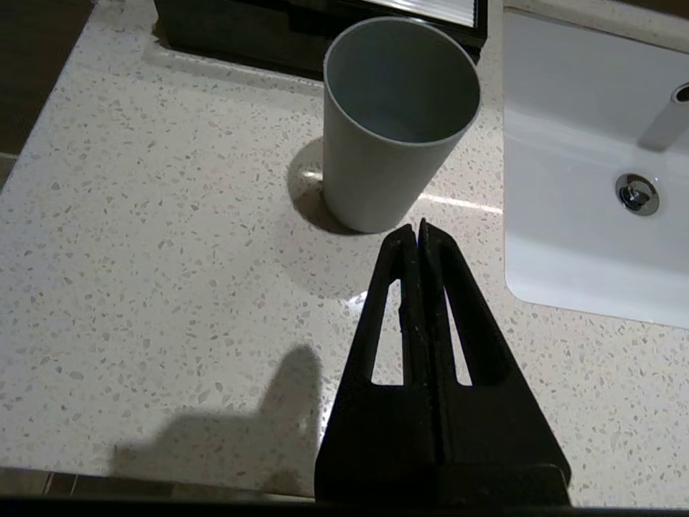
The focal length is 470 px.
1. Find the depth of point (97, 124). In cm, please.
Around 31.6 cm
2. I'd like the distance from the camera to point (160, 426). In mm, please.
Around 253 mm
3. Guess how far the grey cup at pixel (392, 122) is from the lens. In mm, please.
Around 282 mm
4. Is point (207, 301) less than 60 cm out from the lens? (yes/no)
Yes
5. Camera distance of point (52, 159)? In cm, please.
Around 30.3 cm
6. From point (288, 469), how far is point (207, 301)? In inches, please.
Around 4.2 in
